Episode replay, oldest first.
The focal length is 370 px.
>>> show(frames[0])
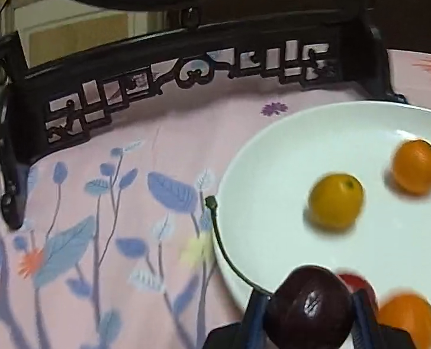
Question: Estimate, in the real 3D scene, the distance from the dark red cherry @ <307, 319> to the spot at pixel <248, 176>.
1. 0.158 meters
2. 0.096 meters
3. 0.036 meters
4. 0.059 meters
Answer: 1.

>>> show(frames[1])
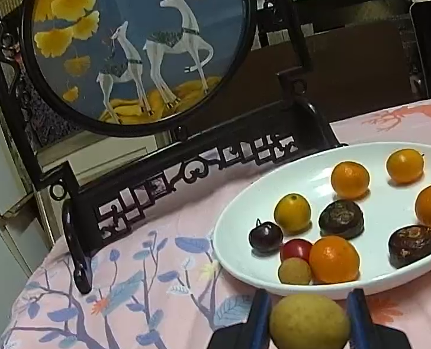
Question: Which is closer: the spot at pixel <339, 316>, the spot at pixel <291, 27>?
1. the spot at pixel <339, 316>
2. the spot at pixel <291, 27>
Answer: 1.

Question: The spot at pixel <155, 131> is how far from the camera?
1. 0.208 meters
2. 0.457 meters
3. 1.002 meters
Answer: 2.

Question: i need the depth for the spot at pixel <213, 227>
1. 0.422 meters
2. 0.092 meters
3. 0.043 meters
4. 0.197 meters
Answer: 1.

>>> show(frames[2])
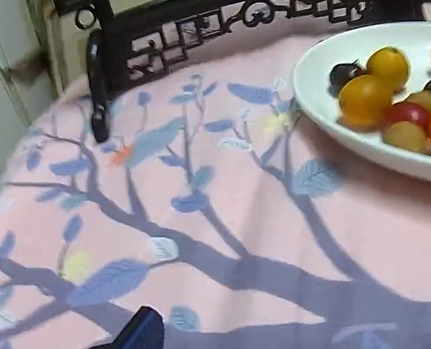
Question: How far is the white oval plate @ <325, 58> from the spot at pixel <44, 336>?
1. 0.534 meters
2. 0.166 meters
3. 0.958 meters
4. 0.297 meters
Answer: 4.

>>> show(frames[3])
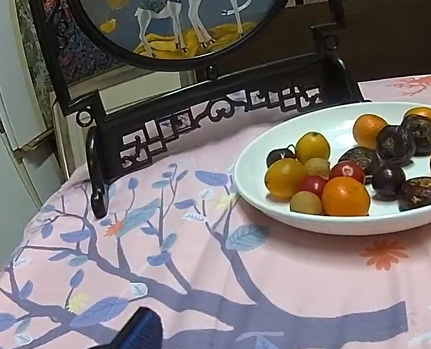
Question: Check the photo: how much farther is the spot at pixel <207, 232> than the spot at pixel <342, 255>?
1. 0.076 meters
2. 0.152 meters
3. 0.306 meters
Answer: 1.

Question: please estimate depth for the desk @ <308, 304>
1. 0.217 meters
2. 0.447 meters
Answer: 1.

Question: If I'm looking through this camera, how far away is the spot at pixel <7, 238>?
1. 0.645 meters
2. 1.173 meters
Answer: 2.

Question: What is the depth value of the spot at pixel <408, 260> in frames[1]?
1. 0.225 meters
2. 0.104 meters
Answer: 1.

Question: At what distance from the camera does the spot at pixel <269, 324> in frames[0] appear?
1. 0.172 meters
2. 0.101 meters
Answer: 2.

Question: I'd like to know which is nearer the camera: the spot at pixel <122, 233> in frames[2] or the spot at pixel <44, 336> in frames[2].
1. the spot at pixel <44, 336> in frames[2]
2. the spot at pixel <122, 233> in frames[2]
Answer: 1.

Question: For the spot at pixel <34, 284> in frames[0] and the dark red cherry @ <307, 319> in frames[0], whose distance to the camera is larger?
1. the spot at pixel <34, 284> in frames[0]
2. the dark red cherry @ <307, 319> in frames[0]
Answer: 1.

